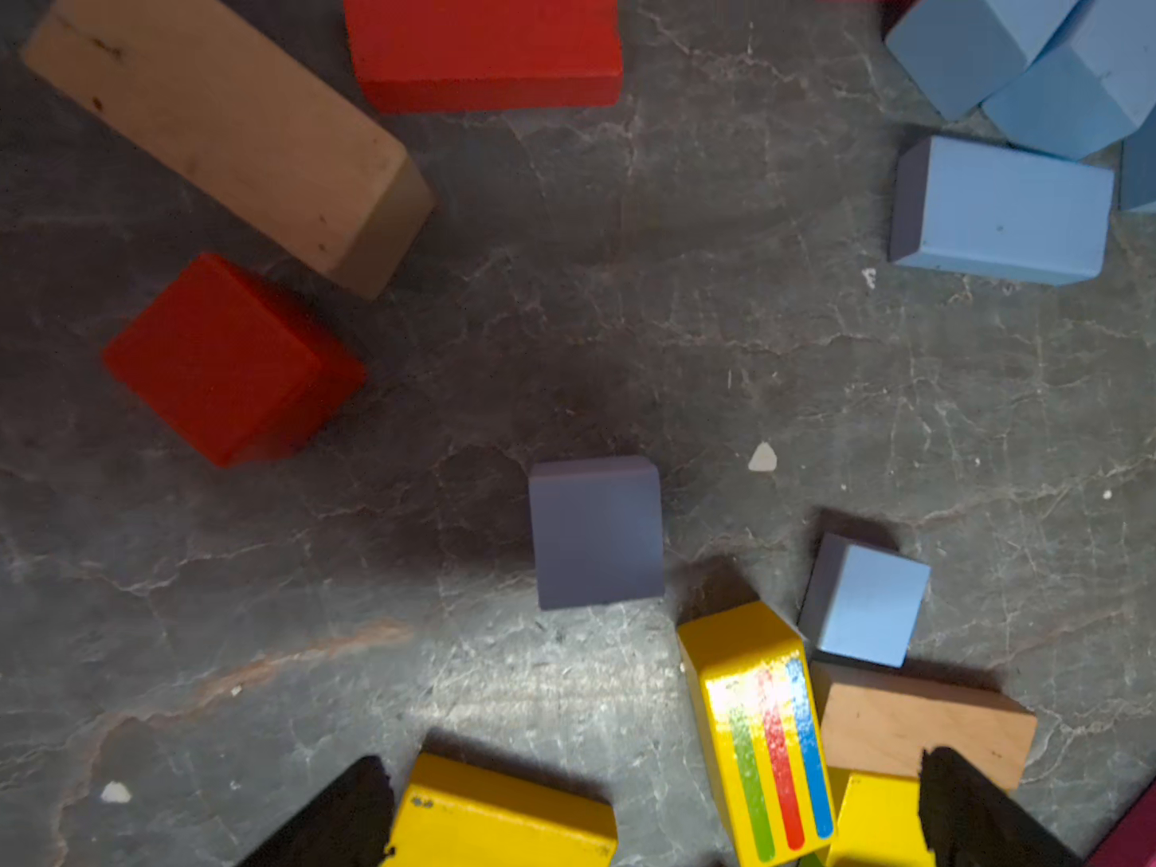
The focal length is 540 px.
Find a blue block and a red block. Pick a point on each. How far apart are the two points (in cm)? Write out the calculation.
Blue block: at (1005, 213), depth ≈ 14.9 cm
Red block: at (441, 54), depth ≈ 11.9 cm
Offset in the image plane ≈ 14.6 cm
Depth offset = 14.9 − 11.9 = 3.0 cm
Total distance = √(offset in the image plane² + depth offset²) = √(14.6² + 3.0²) = 14.9 cm
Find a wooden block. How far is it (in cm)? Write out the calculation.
Location: (186, 81)
Opposite edges: (192, 183), (284, 52)
Span in pixels = √((284 − 192)² + (183 − 52)²) = 160 px
Actual span ≈ 2.9 cm
Depth = focal length × actual span / span in pixels = 540 × 2.9 / 160 = 9.8 cm
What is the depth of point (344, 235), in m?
0.107
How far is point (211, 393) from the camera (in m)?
0.106
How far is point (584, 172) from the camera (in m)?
0.140
